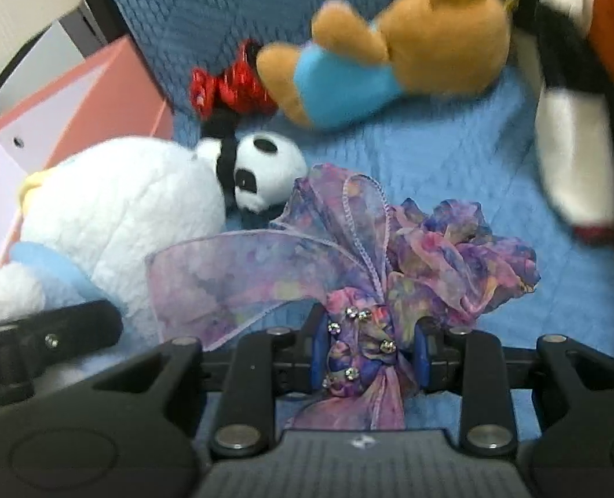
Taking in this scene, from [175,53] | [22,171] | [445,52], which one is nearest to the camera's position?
[445,52]

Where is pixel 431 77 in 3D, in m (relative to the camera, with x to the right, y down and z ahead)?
(0.089, -0.125, 0.286)

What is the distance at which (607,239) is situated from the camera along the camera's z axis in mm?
204

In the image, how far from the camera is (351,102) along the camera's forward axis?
30.9 cm

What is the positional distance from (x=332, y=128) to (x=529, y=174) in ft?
0.541

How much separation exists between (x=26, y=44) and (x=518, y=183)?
1.856ft

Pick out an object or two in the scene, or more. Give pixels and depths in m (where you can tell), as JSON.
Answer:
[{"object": "small panda plush", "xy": [260, 171], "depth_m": 0.288}, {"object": "purple ribbon bow", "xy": [358, 258]}, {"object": "blue quilted cushion", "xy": [445, 159], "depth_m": 0.307}]

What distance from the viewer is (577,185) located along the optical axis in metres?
0.206

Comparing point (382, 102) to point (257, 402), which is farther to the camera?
point (382, 102)

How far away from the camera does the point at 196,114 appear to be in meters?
0.412

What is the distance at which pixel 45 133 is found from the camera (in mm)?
467

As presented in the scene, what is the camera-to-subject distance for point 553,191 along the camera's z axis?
223mm

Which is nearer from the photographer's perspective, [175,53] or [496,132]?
[496,132]

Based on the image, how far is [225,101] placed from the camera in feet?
1.217

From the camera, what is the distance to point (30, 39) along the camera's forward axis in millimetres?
406

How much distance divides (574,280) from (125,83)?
0.417 meters

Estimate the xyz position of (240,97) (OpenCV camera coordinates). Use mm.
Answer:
(-62, -134, 365)

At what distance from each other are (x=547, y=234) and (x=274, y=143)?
0.196 meters
